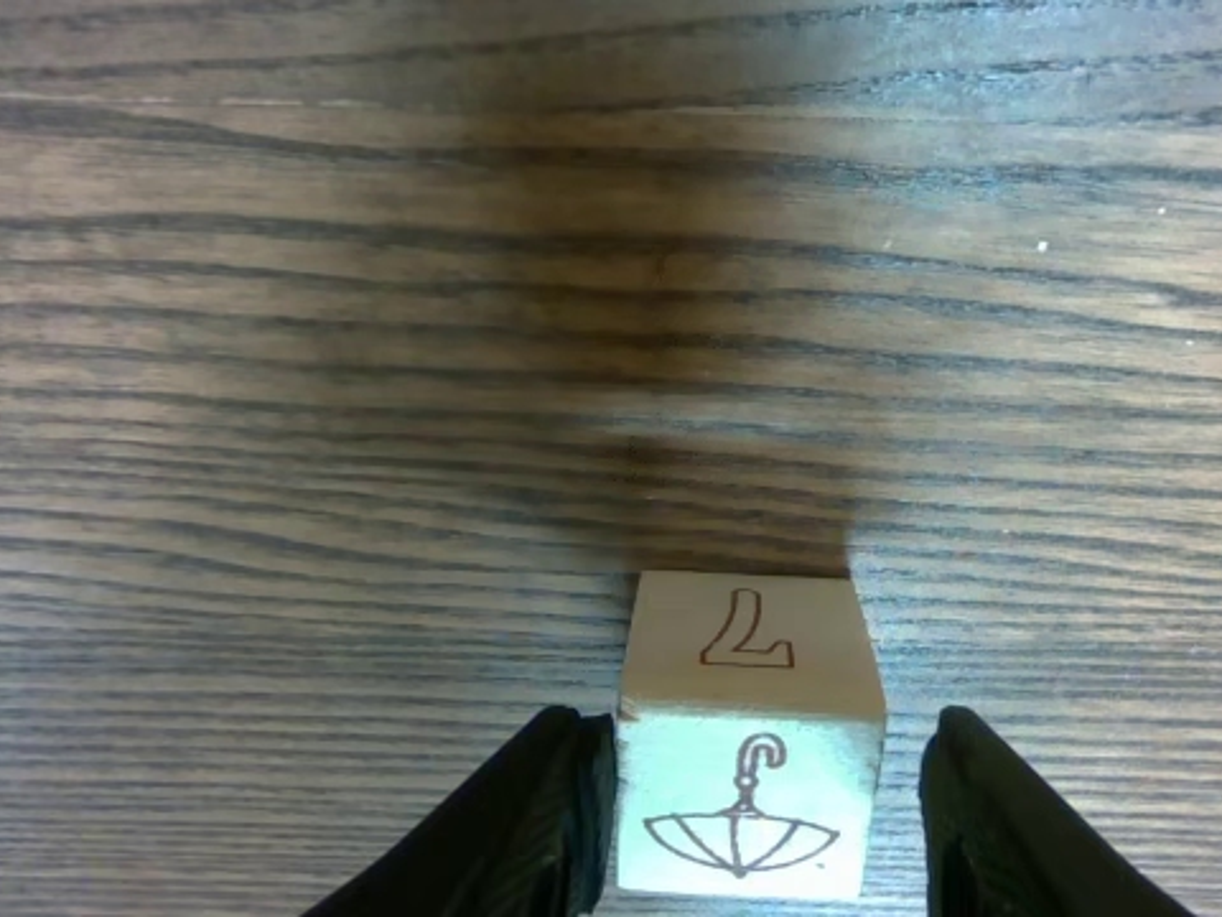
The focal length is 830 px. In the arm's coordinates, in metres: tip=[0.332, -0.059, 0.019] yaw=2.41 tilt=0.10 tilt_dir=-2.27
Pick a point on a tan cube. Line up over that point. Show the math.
Tan cube: pixel (752, 701)
Spot straight below the gripper: (728, 753)
Error right in the picture: about 0.003 m
Error up in the picture: about 0.008 m
Picture right, in the arm's axes = (cos(yaw), sin(yaw)) = (cos(2.41), sin(2.41)) = (-0.744, 0.668)
Picture up, in the arm's axes = (-sin(yaw), cos(yaw)) = (-0.668, -0.744)
Move = error right * picture right + error up * picture up = 0.003 * (-0.744, 0.668) + 0.008 * (-0.668, -0.744) = (-0.008, -0.004) m
Target = tip + move = (0.332, -0.059) + (-0.008, -0.004) = (0.324, -0.063) m
Length of the move = sqrt((-0.008)^2 + (-0.004)^2) = 0.009 m
Lined up before the move (within 0.02 m)? 0.009 < 0.02, so yes
